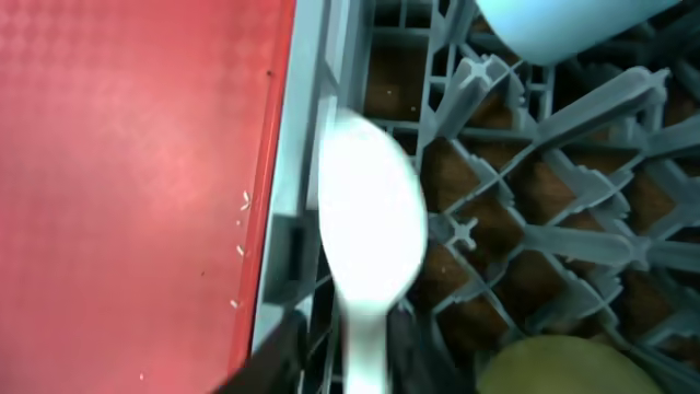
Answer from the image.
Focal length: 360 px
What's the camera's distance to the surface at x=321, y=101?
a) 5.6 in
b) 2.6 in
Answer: a) 5.6 in
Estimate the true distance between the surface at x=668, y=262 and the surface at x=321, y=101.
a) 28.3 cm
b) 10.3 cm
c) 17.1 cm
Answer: c) 17.1 cm
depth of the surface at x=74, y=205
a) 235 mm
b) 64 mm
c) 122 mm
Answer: a) 235 mm
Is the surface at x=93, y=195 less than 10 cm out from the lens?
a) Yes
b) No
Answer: b) No
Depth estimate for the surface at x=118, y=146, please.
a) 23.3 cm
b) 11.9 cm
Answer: a) 23.3 cm
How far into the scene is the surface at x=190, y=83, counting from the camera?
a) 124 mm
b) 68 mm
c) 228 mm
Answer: c) 228 mm
